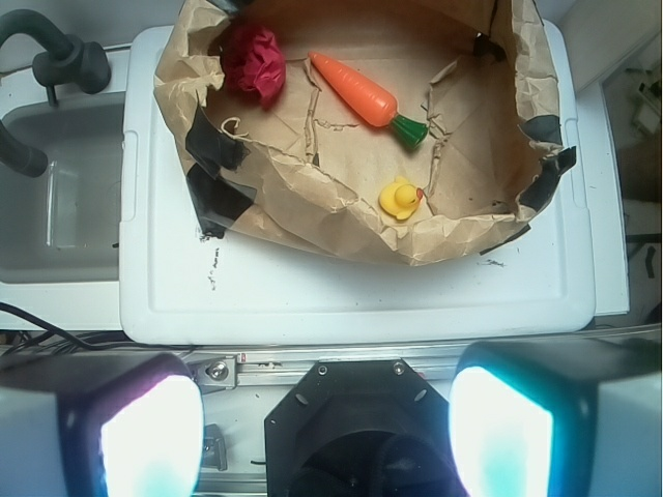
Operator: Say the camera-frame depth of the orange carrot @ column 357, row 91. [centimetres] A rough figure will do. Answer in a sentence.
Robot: From the look of it, the orange carrot @ column 357, row 91 is 29 cm from the camera.
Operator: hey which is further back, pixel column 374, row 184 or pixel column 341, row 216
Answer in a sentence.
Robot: Comparing how far pixel column 374, row 184 and pixel column 341, row 216 are from the camera, the farther is pixel column 374, row 184.
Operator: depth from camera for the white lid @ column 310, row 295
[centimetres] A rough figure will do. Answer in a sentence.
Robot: The camera sees the white lid @ column 310, row 295 at a depth of 29 cm.
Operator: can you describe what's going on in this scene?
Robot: a crumpled brown paper bag with black tape on it sits on a white plastic surface, holding a toy carrot, a little yellow duck and a crumpled pinkish-red thing. there's a grey sink with a dark faucet on the left. parts of a gripper with glowing lights show along the bottom.
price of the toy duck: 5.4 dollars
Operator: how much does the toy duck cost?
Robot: the toy duck costs 5.4 dollars.
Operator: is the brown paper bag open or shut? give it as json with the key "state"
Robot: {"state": "open"}
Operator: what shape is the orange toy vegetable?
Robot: it's a long cone that tapers to a point at one end.
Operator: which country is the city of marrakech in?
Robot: morocco
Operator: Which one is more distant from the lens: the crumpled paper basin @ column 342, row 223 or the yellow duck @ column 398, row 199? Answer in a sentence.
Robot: Ranking the crumpled paper basin @ column 342, row 223 and the yellow duck @ column 398, row 199 by depth, the farther comes out as the yellow duck.
